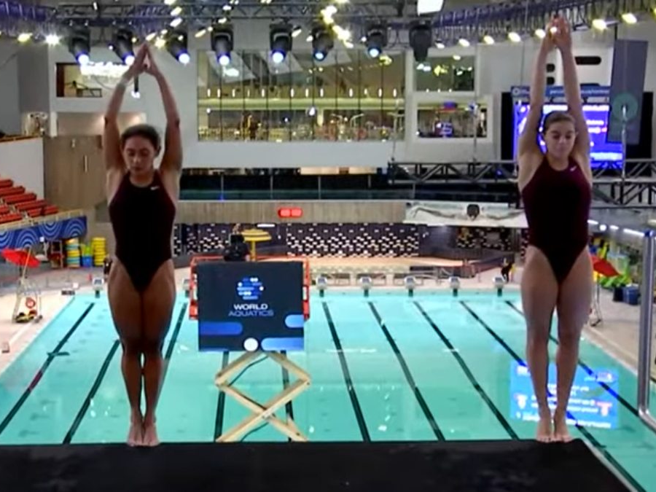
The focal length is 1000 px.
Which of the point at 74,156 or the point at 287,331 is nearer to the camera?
the point at 287,331

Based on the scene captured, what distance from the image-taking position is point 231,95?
29202 millimetres

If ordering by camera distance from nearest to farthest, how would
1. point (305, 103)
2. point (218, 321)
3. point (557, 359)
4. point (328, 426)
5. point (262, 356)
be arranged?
point (557, 359) < point (218, 321) < point (328, 426) < point (262, 356) < point (305, 103)

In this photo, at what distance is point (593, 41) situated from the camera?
2426 centimetres

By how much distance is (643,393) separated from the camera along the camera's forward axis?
16.9 feet

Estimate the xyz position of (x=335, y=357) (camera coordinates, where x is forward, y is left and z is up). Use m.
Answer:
(16.67, -0.13, -1.86)

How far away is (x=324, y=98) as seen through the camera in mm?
29392

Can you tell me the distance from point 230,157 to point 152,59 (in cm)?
2416

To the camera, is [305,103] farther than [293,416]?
Yes

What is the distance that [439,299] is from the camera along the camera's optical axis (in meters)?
22.3

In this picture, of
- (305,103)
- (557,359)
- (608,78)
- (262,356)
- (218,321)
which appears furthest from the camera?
(305,103)

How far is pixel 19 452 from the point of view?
4679 mm

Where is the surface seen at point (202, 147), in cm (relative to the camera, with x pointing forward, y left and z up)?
(2883, 359, 283)

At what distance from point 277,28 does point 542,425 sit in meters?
13.8

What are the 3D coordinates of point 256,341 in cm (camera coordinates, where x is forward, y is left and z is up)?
(1091, 78, -104)

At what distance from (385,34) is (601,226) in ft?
45.2

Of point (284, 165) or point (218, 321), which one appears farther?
point (284, 165)

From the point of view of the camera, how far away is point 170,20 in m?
19.6

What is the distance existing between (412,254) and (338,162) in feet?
11.4

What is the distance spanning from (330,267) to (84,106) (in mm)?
8690

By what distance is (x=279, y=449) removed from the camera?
15.4 ft

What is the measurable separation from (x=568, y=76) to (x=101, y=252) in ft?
75.8

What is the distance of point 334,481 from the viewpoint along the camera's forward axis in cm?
413
